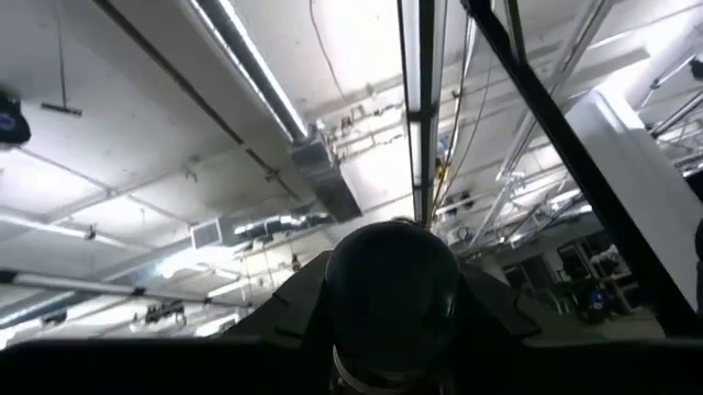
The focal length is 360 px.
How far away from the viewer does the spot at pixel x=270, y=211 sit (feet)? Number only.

13.1

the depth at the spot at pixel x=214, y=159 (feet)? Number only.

10.3

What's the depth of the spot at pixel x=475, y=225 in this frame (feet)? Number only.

18.3

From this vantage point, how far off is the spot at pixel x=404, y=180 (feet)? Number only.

14.0

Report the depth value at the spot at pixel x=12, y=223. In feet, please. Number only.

9.7

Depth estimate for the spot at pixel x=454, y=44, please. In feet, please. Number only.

8.5

